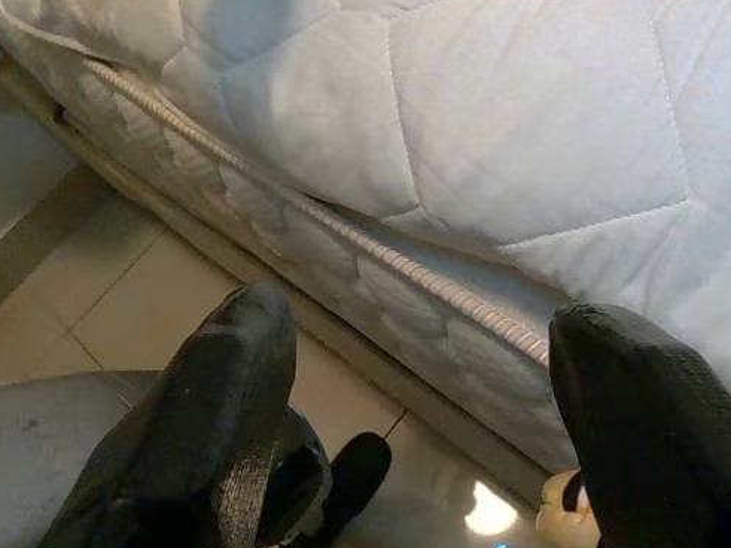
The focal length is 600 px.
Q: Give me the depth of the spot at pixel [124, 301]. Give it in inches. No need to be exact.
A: 39 in
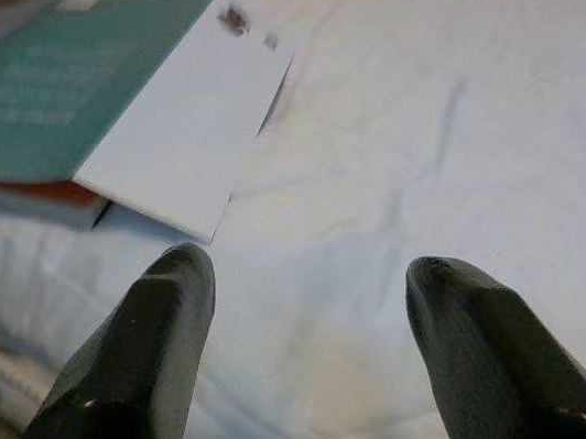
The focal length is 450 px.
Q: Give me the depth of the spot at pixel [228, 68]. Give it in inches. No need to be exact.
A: 13 in
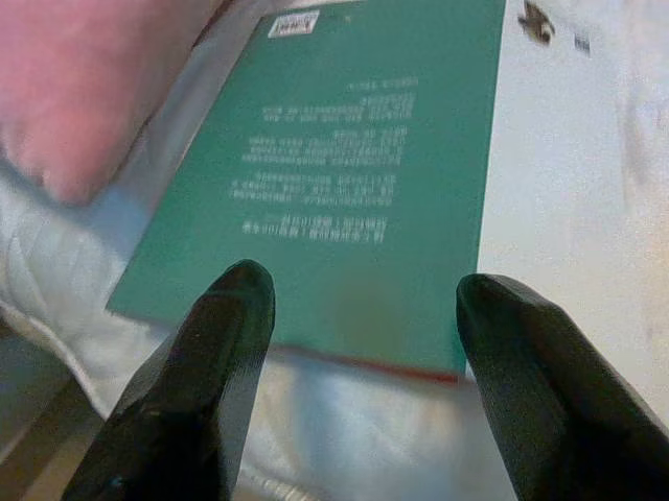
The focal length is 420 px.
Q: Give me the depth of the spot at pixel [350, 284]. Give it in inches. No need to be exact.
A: 6 in
